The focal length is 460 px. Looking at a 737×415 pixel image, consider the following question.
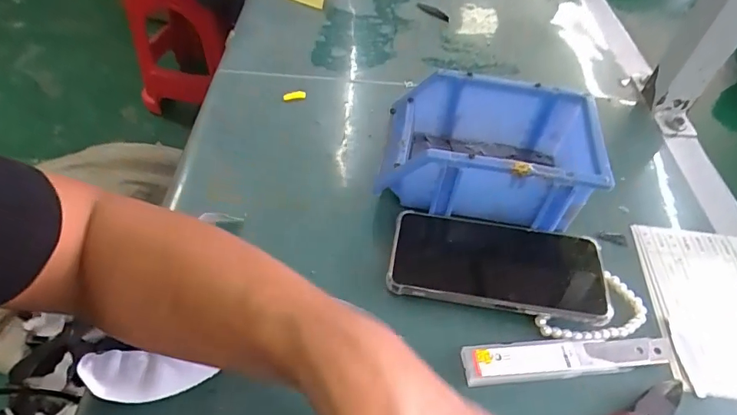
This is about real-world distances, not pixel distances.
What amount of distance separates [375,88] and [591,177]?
281mm

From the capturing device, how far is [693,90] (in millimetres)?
513

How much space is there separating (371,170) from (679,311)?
281mm

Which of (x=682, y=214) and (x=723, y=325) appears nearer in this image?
(x=723, y=325)

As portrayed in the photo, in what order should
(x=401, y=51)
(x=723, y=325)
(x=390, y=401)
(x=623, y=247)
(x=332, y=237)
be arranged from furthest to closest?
(x=401, y=51)
(x=332, y=237)
(x=623, y=247)
(x=723, y=325)
(x=390, y=401)

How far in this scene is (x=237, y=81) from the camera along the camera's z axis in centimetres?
54.5

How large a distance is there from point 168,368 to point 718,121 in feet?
2.569

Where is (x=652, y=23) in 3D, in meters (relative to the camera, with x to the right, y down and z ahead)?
(0.622, -0.402, 1.004)

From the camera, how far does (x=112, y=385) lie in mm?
293

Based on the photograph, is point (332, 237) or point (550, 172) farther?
point (332, 237)

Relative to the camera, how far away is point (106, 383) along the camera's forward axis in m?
0.293

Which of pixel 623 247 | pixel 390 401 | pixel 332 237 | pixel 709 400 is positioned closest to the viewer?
pixel 390 401

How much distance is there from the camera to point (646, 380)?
0.322 m

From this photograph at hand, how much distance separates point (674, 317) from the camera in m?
0.359

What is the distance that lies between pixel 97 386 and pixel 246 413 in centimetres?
9.5

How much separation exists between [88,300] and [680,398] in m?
0.377

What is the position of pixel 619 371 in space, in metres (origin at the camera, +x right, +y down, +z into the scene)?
(0.178, 0.116, 0.324)

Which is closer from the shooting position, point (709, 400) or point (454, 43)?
point (709, 400)

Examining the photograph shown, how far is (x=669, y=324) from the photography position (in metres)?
0.354

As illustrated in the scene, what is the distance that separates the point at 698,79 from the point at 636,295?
0.291m

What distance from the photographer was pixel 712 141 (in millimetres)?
673

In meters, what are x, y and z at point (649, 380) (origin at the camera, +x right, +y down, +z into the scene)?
(0.197, 0.121, 0.321)

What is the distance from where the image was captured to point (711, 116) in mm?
678
